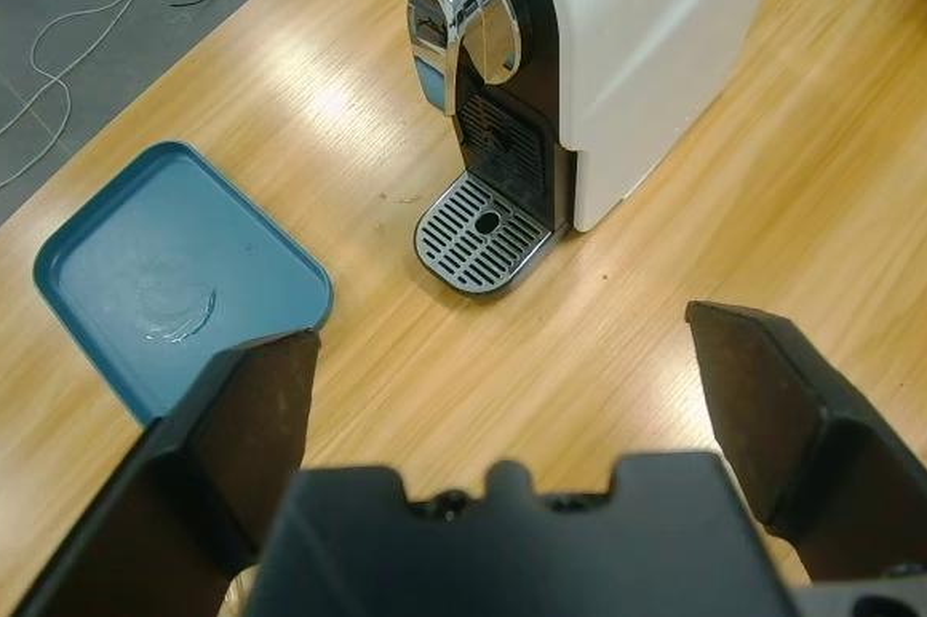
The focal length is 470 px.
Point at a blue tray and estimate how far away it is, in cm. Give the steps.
Position in the image: (168, 272)
Opposite edges: (87, 353), (263, 214)
Size in pixels = √((263 - 87)² + (353 - 214)²) = 224 px
Actual size ≈ 17.3 cm
Depth = focal length · actual size / size in pixels = 470 · 17.3 / 224 = 36.3 cm
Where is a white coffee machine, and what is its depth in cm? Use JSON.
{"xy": [569, 61], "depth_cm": 19.7}
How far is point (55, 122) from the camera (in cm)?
147.2
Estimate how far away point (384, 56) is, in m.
0.42
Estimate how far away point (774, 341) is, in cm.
9.0
